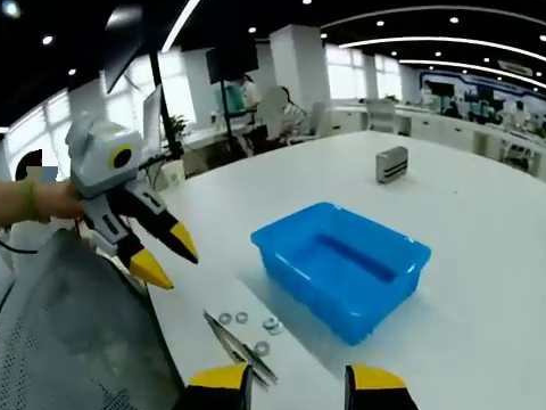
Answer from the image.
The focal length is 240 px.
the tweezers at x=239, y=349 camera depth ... 7.6 inches
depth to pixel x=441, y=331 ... 6.4 inches
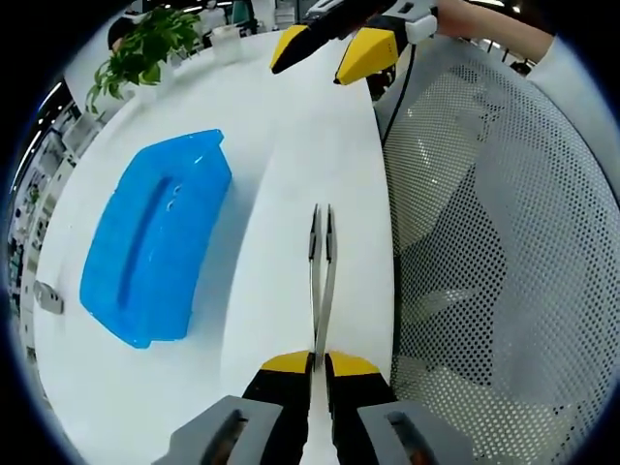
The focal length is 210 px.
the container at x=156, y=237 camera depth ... 5.8 inches
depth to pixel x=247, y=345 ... 4.8 inches
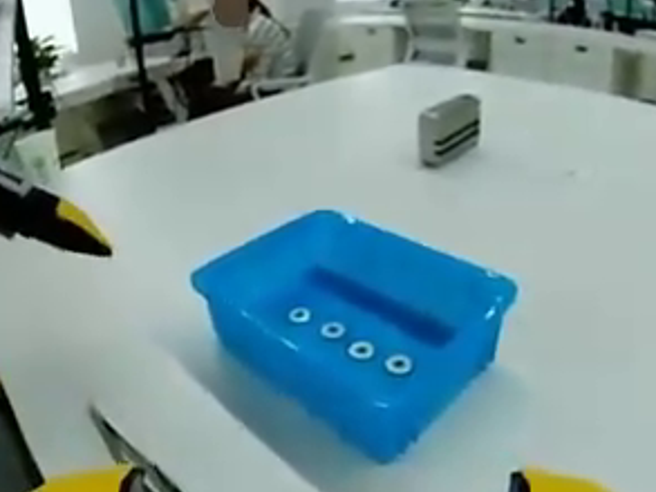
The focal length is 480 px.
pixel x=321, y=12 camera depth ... 88.5 inches
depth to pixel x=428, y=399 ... 8.4 inches
